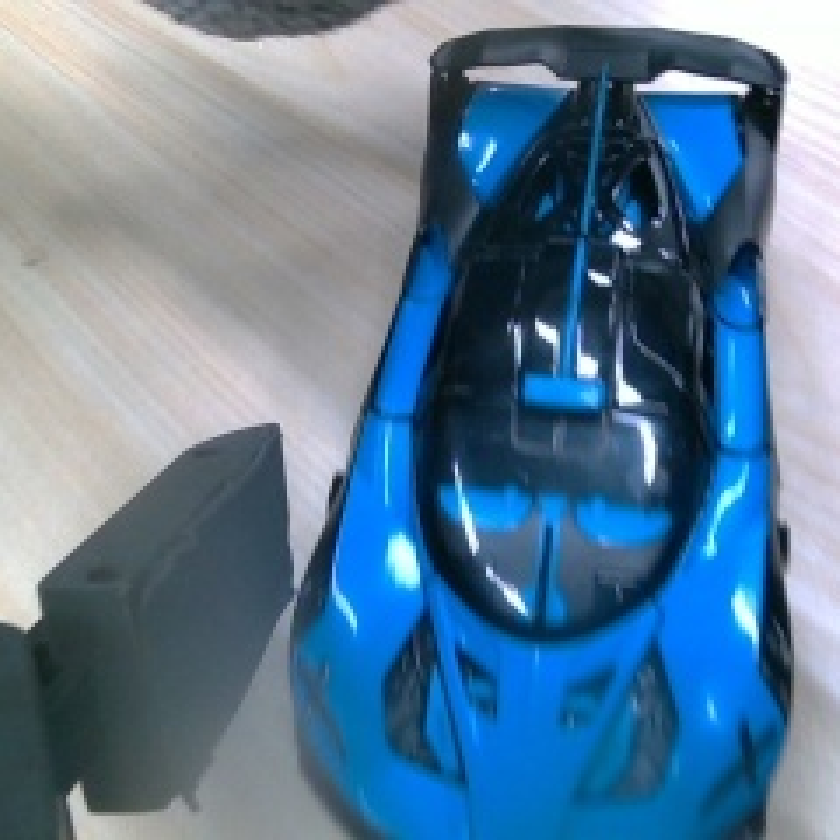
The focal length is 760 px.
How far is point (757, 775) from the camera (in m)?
0.092
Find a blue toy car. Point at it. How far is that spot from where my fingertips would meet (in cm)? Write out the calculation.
Where the fingertips would meet: pixel (570, 463), depth ≈ 11.2 cm
Blue toy car: pixel (540, 645), depth ≈ 9.9 cm
Forward = object depth - fingertip depth = 9.9 - 11.2 = -1.3 cm
Right of the fingertips ≈ -0.5 cm
Down from the fingertips ≈ 2.3 cm
Distance = √(forward² + right² + down²) = √((-1.3)² + (-0.5)² + 2.3²) = 2.7 cm
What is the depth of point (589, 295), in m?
0.116
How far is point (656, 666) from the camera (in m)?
0.097
